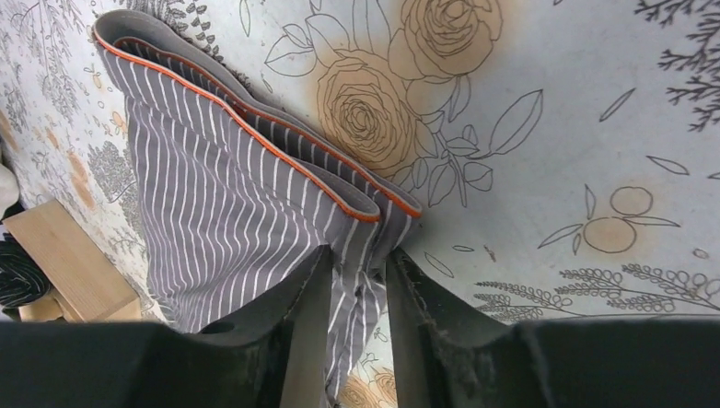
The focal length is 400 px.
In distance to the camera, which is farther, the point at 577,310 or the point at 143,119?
the point at 143,119

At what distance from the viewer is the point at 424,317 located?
0.267ft

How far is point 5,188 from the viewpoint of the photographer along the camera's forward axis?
0.543 meters

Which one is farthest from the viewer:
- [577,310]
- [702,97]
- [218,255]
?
[218,255]

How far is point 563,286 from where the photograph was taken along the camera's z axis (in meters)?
0.115

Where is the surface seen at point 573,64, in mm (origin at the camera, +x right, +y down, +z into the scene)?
(47, -31, 87)

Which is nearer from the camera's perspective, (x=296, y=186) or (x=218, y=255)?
(x=296, y=186)

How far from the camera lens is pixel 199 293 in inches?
11.24

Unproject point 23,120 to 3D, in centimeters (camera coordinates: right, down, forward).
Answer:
(-33.1, -8.2, 38.8)

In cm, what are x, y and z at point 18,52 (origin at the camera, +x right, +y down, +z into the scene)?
(-26.2, -11.6, 30.4)

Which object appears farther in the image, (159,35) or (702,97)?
(159,35)

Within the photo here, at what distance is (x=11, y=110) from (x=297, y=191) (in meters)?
0.414

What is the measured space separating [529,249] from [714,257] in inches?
1.60

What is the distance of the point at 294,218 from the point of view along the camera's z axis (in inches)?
6.81

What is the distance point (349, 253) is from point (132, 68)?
11.6 cm

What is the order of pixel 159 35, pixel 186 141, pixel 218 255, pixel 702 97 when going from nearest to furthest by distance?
pixel 702 97, pixel 159 35, pixel 186 141, pixel 218 255

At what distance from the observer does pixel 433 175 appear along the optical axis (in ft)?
0.408

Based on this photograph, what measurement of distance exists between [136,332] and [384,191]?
4.16 inches

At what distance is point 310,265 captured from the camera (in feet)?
0.393

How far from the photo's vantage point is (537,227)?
4.37 inches

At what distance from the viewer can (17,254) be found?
1.365ft

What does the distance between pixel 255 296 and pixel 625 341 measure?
213mm
